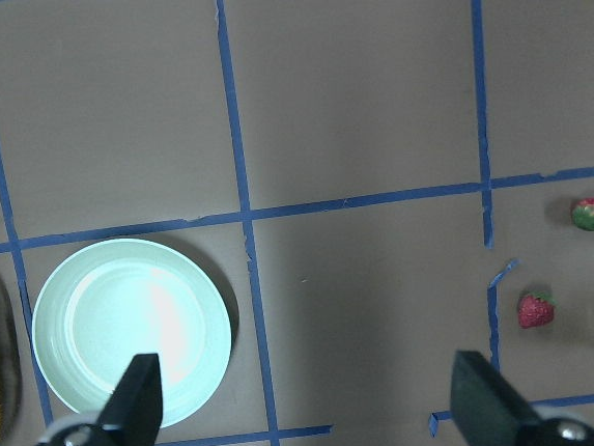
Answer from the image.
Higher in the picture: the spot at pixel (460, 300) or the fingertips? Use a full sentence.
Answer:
In the picture, the spot at pixel (460, 300) appears higher than the fingertips.
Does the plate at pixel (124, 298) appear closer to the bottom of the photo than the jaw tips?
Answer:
No.
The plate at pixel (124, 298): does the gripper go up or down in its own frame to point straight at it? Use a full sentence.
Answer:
In the tool frame, the vertical direction toward the plate at pixel (124, 298) is down.
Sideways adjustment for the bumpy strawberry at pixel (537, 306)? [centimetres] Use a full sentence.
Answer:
The off-center distance of the bumpy strawberry at pixel (537, 306) from the gripper centerline is 24.0 cm to the right.
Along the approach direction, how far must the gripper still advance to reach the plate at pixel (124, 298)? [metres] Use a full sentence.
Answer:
The forward distance from the fingertips along the gripper's axis to the plate at pixel (124, 298) is 0.321 m.
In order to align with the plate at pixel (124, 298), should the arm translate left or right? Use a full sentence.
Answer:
Aligning the TCP with the plate at pixel (124, 298) requires a shift to the left.
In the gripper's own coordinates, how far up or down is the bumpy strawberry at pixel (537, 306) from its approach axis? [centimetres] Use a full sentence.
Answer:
The up/down move of the end effector in its own frame that lines it up with the bumpy strawberry at pixel (537, 306) is 8.2 cm down.
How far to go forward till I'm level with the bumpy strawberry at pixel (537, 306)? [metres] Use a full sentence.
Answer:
The forward distance from the fingertips along the gripper's axis to the bumpy strawberry at pixel (537, 306) is 0.305 m.
